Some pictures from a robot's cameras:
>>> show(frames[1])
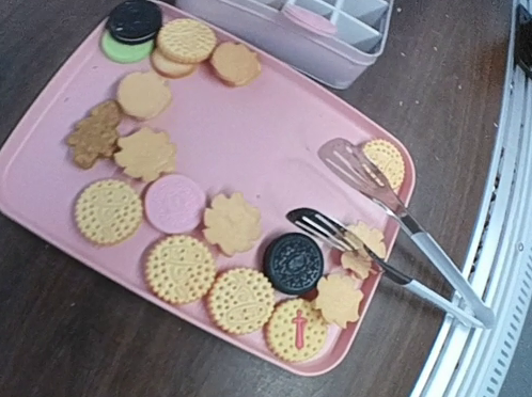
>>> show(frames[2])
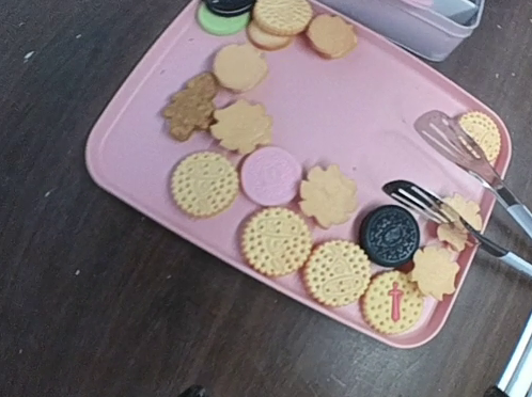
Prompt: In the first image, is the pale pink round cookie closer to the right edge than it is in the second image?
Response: No

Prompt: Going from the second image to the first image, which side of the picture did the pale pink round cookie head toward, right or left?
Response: Left

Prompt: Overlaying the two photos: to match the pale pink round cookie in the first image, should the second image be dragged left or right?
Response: Left

